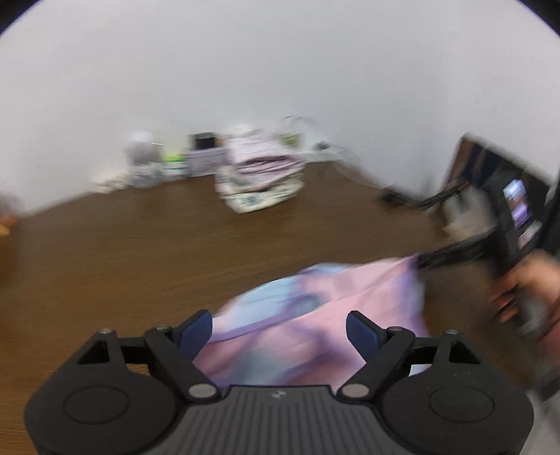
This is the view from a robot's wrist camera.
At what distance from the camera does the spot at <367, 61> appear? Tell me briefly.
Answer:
Roughly 0.58 metres.
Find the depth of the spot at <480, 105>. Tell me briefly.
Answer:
About 0.61 metres.
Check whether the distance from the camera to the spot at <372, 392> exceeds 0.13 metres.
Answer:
No
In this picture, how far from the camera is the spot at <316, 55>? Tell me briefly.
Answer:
It's 0.55 metres away.
